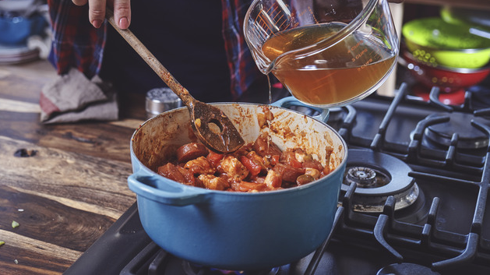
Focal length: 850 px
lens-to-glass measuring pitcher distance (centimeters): 99.9
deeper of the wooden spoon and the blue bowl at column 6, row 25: blue bowl
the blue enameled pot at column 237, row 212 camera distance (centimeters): 81.2
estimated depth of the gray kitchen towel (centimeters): 122.9
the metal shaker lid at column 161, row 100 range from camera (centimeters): 117.7
